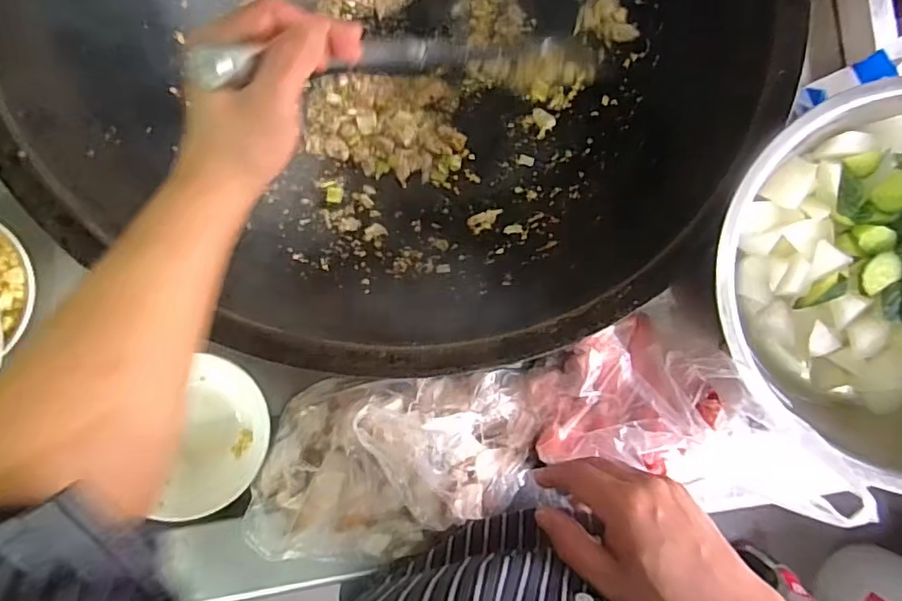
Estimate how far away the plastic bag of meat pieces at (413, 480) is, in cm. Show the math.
Opposite edges: (246, 510), (541, 492)
Real span ~ 26.3 cm
Apparent span = sqrt((541 - 246)**2 + (510 - 492)**2) = 296 px
Focal length ~ 570 px
Distance from the camera = focal length * real span / apparent span = 570 * 26.3 / 296 = 50.6 cm
